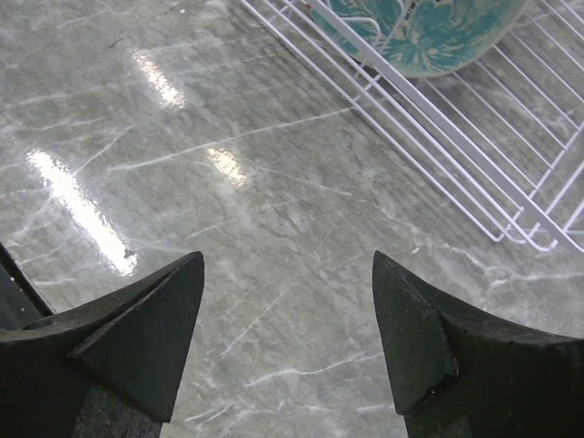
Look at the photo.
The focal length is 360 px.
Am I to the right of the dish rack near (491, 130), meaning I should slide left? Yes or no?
No
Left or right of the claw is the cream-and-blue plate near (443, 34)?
It's right for the cream-and-blue plate near (443, 34).
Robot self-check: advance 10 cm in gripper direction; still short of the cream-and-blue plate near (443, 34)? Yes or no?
Yes
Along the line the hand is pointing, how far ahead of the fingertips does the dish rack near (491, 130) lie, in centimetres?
23.7 cm from the fingertips.
